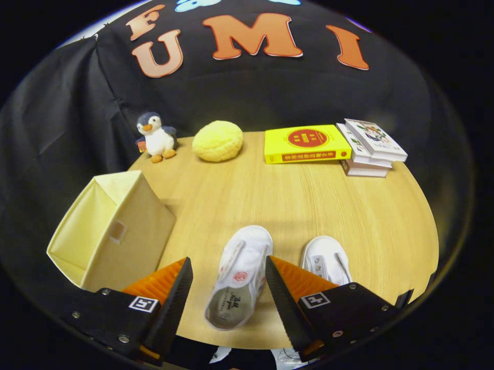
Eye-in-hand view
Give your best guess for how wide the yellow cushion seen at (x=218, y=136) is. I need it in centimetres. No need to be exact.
approximately 16 cm
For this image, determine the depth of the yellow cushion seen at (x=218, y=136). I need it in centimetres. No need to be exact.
approximately 48 cm
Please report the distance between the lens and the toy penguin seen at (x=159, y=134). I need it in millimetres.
approximately 579 mm
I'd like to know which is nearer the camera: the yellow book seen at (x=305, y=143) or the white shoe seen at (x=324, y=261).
the white shoe
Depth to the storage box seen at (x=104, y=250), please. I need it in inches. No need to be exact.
approximately 8 in
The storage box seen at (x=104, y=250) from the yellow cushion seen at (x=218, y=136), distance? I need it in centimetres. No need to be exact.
approximately 43 cm
